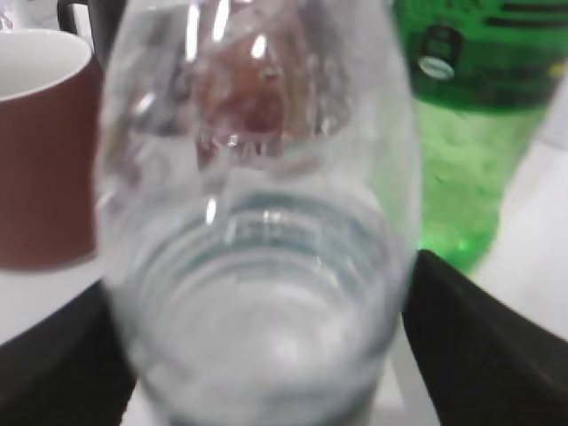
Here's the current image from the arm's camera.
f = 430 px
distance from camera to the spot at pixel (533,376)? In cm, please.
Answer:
6.9 cm
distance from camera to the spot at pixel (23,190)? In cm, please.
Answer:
16.4 cm
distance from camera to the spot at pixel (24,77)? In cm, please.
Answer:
20.4 cm
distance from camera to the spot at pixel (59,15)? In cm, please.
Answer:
31.2 cm
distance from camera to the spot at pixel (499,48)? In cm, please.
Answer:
11.6 cm
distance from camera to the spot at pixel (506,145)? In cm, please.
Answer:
13.8 cm
